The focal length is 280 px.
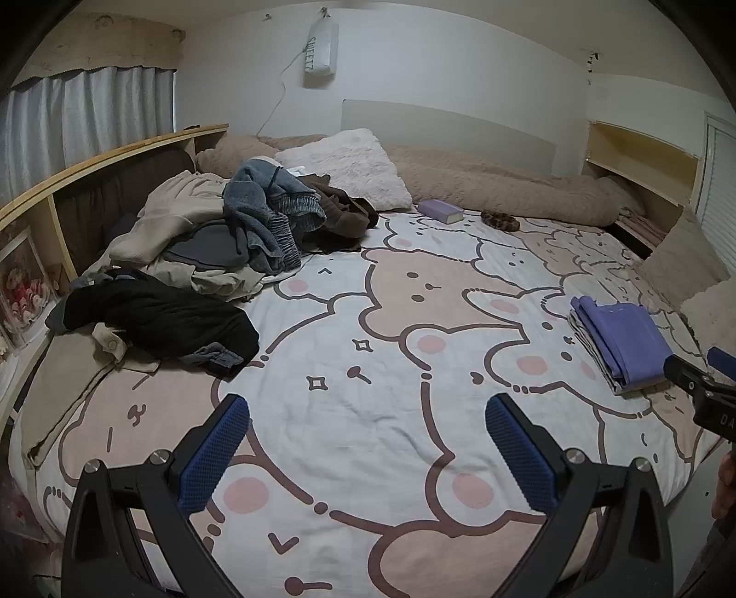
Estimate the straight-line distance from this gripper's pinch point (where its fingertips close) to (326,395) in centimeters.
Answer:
23.0

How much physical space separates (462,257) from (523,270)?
0.561 ft

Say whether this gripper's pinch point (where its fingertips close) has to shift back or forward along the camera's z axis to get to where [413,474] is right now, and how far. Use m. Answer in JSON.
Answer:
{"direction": "forward", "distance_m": 0.130}

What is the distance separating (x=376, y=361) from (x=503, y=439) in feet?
1.00

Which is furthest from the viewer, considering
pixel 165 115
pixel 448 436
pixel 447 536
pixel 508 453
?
pixel 165 115

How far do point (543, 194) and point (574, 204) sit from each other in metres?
0.20

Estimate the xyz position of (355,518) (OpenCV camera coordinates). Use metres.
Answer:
(-0.009, 0.194, 0.219)

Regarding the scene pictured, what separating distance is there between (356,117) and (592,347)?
124.7cm

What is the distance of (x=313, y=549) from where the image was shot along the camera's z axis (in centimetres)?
18.8

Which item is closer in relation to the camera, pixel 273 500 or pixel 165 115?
pixel 273 500

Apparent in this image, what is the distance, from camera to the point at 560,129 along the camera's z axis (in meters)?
1.02

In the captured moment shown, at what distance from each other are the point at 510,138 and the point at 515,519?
1.53 m

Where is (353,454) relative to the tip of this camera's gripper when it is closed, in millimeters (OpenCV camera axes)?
(-12, 116, 150)

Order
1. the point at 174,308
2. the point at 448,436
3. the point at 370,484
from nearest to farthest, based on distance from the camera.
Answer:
the point at 370,484 → the point at 448,436 → the point at 174,308

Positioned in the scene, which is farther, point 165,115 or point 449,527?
point 165,115

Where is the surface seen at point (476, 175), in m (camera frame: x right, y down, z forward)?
(0.456, -0.567, 0.998)

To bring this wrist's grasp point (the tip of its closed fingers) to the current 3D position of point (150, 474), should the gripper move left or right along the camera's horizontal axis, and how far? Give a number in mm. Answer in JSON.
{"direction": "left", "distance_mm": 62}

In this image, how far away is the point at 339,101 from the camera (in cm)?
100.8

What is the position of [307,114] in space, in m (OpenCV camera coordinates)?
(-0.262, -0.912, 1.038)

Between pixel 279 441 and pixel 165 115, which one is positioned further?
pixel 165 115

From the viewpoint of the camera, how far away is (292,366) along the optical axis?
38.1 centimetres

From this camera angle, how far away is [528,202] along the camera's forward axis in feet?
3.26

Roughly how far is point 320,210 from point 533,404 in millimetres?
554

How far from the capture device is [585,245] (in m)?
0.85

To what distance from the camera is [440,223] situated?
0.87 m

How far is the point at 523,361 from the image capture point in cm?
40.1

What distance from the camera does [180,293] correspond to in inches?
14.70
